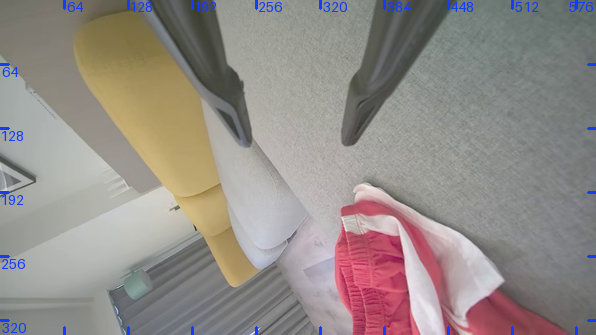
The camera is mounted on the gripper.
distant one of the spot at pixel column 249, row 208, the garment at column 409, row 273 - The spot at pixel column 249, row 208
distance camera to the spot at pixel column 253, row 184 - 734 millimetres
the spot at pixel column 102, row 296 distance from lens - 2830 millimetres
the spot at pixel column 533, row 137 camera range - 112 millimetres
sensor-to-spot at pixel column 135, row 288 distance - 2543 millimetres
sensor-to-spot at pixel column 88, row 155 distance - 1505 millimetres
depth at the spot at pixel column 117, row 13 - 807 millimetres
